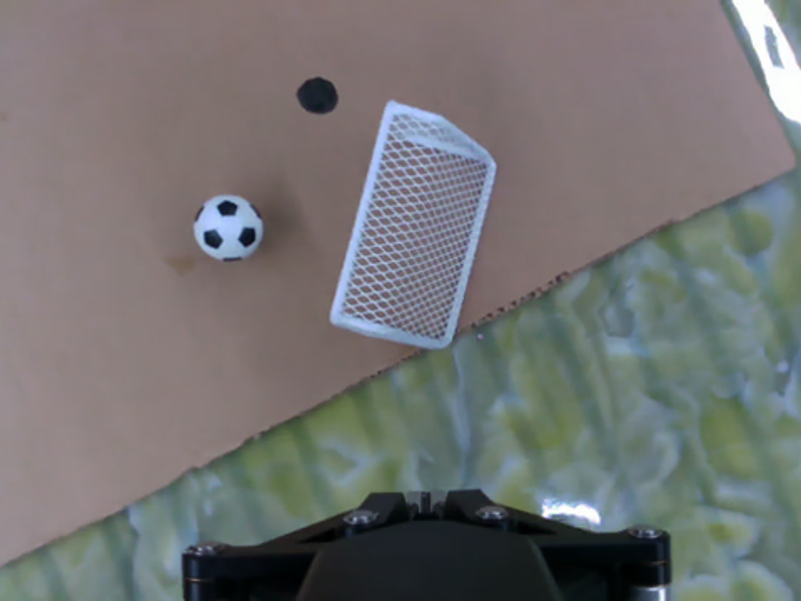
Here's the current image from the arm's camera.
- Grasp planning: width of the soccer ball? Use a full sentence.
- A gripper closing on the soccer ball needs an opening of about 3.5 cm.
